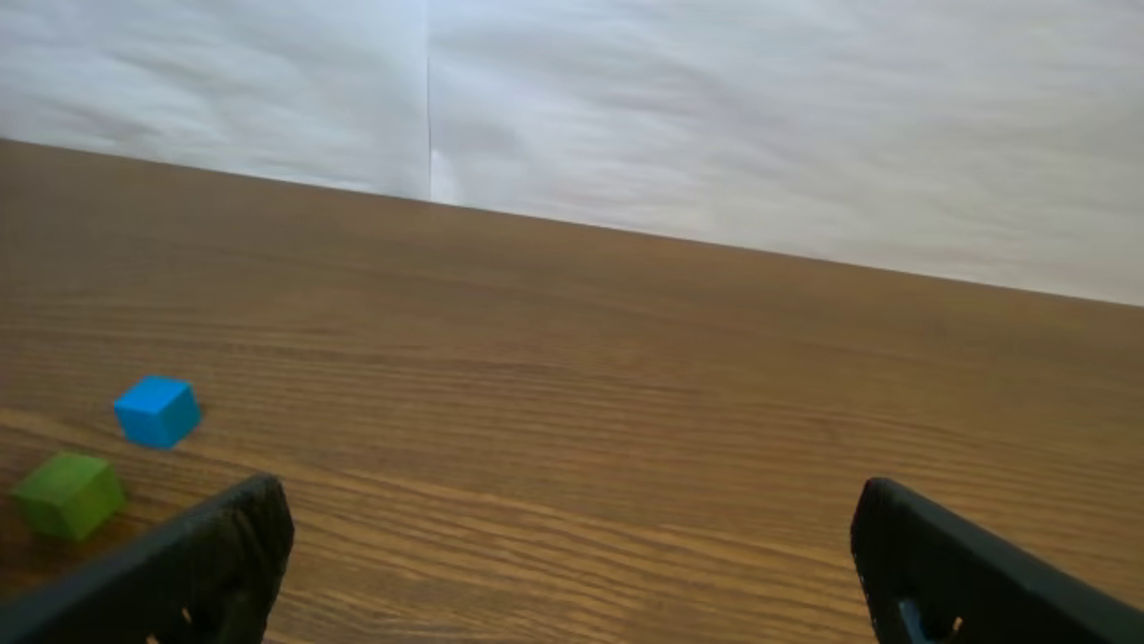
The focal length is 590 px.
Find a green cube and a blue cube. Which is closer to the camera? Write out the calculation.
Green cube: at (67, 496), depth ~ 25.6 cm
Blue cube: at (156, 410), depth ~ 31.0 cm
Compare the depths: 25.6 < 31.0
Answer: green cube
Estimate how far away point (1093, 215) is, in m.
0.56
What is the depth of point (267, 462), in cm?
32.1
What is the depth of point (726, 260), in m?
0.59
